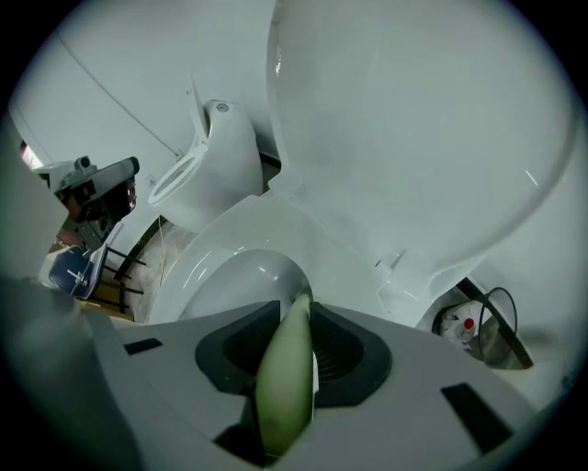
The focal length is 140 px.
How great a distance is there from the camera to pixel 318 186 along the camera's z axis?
241 millimetres

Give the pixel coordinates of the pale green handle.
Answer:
(285, 372)

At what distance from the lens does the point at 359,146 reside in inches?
5.49

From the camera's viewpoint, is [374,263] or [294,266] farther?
[294,266]

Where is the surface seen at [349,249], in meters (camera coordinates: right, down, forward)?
(0.072, 0.020, 0.177)

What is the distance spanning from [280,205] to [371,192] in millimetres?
141

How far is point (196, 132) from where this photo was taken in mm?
593

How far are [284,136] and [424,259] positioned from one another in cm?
28.8

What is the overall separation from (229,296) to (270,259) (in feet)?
0.488

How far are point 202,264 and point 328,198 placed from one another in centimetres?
26.4

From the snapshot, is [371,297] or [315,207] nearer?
[371,297]

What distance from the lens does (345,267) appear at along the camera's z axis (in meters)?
0.174

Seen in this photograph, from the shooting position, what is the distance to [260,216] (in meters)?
0.239

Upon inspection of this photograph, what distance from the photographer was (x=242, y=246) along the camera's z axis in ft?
0.802

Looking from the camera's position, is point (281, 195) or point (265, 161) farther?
point (265, 161)

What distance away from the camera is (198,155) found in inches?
21.19

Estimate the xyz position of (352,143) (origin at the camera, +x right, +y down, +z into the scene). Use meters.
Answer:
(0.069, -0.111, 0.144)

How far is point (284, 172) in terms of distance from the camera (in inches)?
10.50
